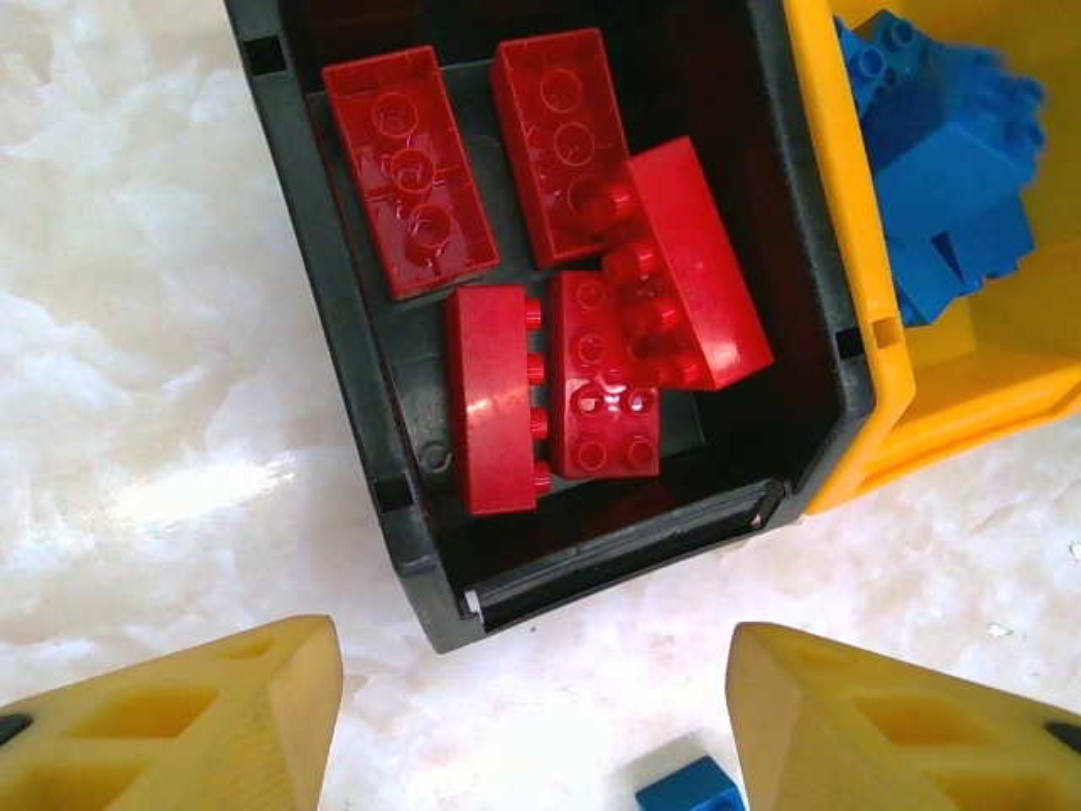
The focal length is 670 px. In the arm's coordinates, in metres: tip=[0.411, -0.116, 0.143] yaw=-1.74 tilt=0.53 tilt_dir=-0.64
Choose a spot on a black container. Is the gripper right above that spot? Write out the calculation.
Black container: at (703, 68)
Spot straight below the gripper: (437, 522)
Gap right in the picture ≈ 0.063 m
Gap up in the picture ≈ 0.125 m
Picture right, in the arm's axes = (cos(yaw), sin(yaw)) = (cos(-1.74), sin(-1.74)) = (-0.168, -0.986)
Picture up, in the arm's axes = (-sin(yaw), cos(yaw)) = (0.986, -0.168)
Move = gap right · picture right + gap up · picture up = 0.063 · (-0.168, -0.986) + 0.125 · (0.986, -0.168) = (0.113, -0.083) m
Goal = tip + move = (0.411, -0.116) + (0.113, -0.083) = (0.524, -0.199) m
Distance to move = √(0.113² + (-0.083)²) = 0.140 m
Lined up (within 0.02 m)? 0.140 ≥ 0.02, so no
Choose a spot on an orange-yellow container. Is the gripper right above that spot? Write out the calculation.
Orange-yellow container: at (992, 370)
Spot straight below the gripper: (437, 522)
Gap right in the picture ≈ 0.190 m
Gap up in the picture ≈ 0.051 m
Picture right, in the arm's axes = (cos(yaw), sin(yaw)) = (cos(-1.74), sin(-1.74)) = (-0.168, -0.986)
Picture up, in the arm's axes = (-sin(yaw), cos(yaw)) = (0.986, -0.168)
Move = gap right · picture right + gap up · picture up = 0.190 · (-0.168, -0.986) + 0.051 · (0.986, -0.168) = (0.018, -0.196) m
Goal = tip + move = (0.411, -0.116) + (0.018, -0.196) = (0.429, -0.312) m
Distance to move = √(0.018² + (-0.196)²) = 0.197 m
Lined up (within 0.02 m)? 0.197 ≥ 0.02, so no
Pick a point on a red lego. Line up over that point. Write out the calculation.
Red lego: at (389, 100)
Spot straight below the gripper: (437, 522)
Gap right in the picture ≈ -0.017 m
Gap up in the picture ≈ 0.122 m
Picture right, in the arm's axes = (cos(yaw), sin(yaw)) = (cos(-1.74), sin(-1.74)) = (-0.168, -0.986)
Picture up, in the arm's axes = (-sin(yaw), cos(yaw)) = (0.986, -0.168)
Move = gap right · picture right + gap up · picture up = -0.017 · (-0.168, -0.986) + 0.122 · (0.986, -0.168) = (0.123, -0.004) m
Goal = tip + move = (0.411, -0.116) + (0.123, -0.004) = (0.534, -0.120) m
Distance to move = √(0.123² + (-0.004)²) = 0.123 m
Lined up already (within 0.02 m)? 0.123 ≥ 0.02, so no
